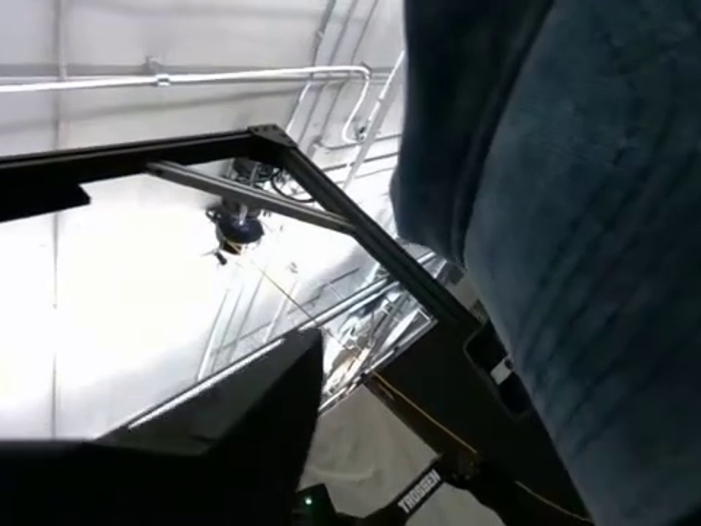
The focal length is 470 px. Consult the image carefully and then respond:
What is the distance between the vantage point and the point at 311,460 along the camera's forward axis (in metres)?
2.36

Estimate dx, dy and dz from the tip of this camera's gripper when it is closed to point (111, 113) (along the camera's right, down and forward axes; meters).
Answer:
(-0.981, -0.625, 1.891)

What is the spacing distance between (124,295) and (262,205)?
8.106 ft

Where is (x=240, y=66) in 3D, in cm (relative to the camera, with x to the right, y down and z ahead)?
(-52.3, -94.3, 231.8)

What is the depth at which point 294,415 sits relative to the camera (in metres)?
0.09

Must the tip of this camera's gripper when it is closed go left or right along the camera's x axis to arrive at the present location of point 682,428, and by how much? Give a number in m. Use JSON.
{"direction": "right", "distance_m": 0.027}

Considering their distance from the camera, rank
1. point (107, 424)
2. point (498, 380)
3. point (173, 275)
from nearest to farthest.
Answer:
point (498, 380) < point (173, 275) < point (107, 424)

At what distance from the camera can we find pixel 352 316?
436.9 cm

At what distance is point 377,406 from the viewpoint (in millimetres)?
2818

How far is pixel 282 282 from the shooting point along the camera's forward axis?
12.798 feet

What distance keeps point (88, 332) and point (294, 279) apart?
1595mm

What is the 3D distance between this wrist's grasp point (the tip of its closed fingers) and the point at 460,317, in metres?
0.60

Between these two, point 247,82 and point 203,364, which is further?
point 203,364

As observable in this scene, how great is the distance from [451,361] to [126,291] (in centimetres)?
211.5

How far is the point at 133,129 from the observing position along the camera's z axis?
6.957 ft

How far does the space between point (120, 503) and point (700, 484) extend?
0.236 ft

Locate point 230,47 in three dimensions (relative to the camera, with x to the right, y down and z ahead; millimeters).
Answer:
(-545, -986, 2212)

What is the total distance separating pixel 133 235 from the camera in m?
2.64

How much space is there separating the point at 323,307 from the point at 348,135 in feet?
5.24

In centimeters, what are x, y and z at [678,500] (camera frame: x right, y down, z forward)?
(4.9, 3.6, 6.5)

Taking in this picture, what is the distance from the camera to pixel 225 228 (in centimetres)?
300.3

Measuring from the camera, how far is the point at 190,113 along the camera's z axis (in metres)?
2.29

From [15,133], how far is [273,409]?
2.13m

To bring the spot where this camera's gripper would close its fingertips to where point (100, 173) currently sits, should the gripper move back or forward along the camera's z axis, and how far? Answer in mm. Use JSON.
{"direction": "forward", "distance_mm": 496}

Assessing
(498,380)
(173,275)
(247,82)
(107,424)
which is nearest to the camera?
(498,380)

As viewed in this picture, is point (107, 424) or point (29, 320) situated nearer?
point (29, 320)

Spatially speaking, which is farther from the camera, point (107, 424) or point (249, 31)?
point (107, 424)
